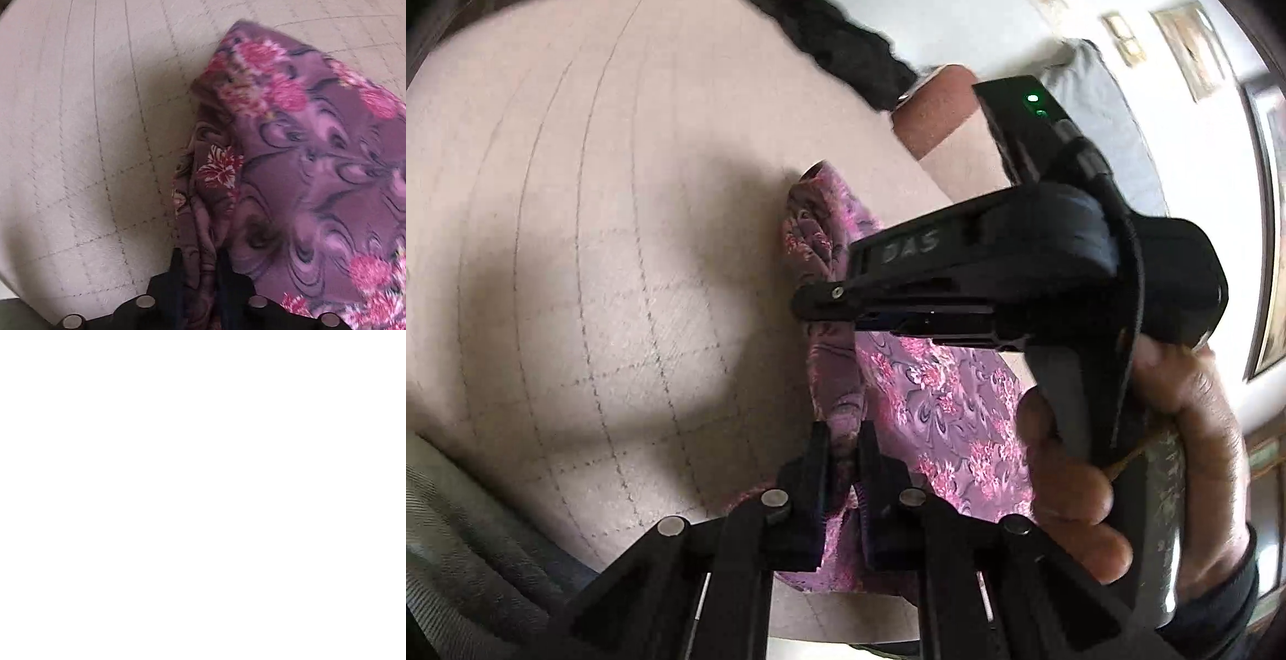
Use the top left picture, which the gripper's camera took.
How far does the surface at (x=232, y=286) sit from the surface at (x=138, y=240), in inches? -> 3.5 inches
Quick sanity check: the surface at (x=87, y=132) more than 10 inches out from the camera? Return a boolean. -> false
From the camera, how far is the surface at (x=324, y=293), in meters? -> 0.117 meters
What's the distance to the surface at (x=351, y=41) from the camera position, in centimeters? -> 14.9 centimeters
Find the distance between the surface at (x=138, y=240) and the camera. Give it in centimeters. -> 15.4 centimeters
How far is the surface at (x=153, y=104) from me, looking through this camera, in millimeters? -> 166 millimeters
